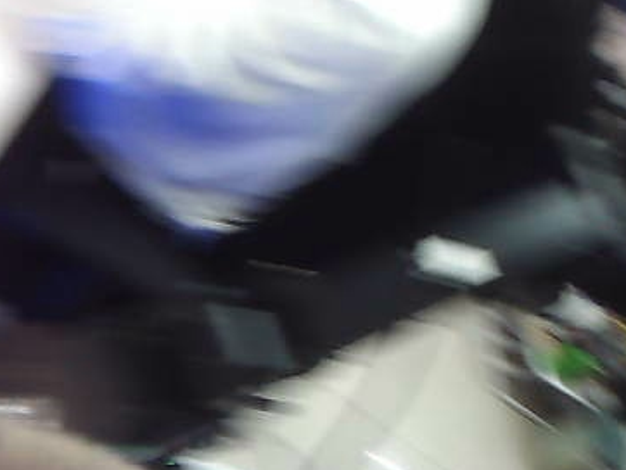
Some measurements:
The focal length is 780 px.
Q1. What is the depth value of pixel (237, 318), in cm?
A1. roughly 34.7 centimeters

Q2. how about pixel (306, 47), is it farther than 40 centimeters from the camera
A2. yes

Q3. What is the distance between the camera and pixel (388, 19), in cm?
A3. roughly 70.4 centimeters

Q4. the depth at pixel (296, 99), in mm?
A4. roughly 762 millimeters

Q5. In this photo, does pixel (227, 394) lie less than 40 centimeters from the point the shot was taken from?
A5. yes

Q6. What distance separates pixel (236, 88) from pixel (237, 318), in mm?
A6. roughly 433 millimeters

